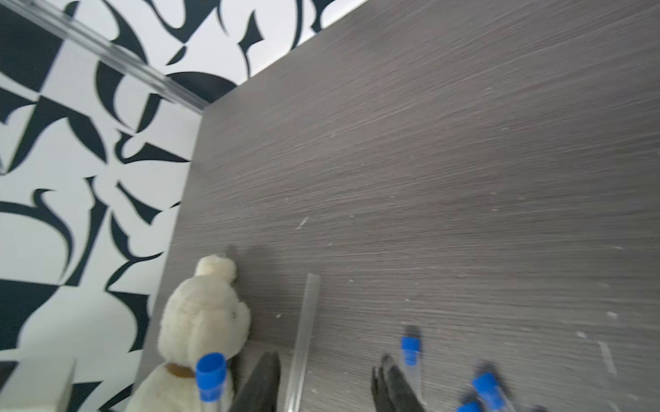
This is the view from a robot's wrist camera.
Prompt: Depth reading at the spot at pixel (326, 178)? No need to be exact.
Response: 0.40 m

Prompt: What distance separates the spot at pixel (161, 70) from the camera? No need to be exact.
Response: 0.72 m

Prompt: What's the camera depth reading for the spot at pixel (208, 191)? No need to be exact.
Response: 0.64 m

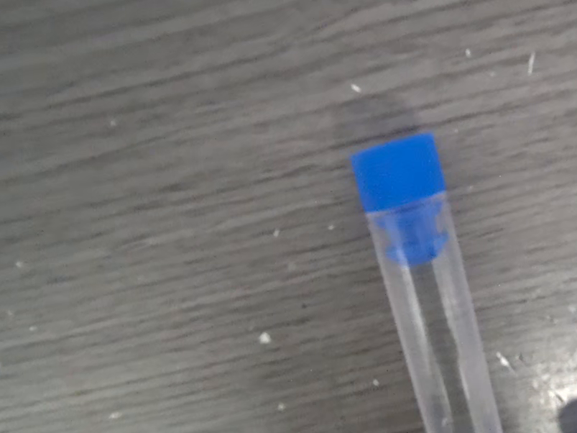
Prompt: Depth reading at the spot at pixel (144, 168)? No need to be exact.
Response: 0.10 m

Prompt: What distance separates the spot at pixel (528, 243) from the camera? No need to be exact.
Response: 0.09 m

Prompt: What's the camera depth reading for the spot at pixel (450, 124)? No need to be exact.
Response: 0.09 m

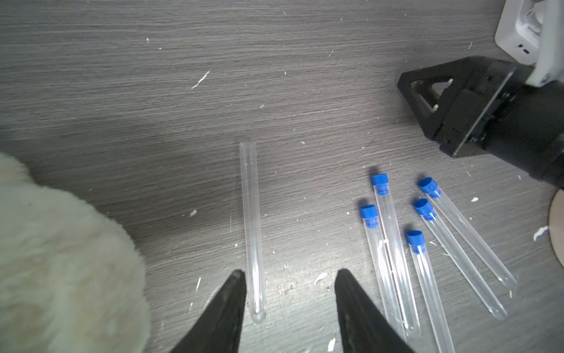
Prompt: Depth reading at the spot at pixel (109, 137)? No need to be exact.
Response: 0.17 m

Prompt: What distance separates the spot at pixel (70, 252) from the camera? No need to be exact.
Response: 0.09 m

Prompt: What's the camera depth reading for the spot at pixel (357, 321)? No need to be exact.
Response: 0.07 m

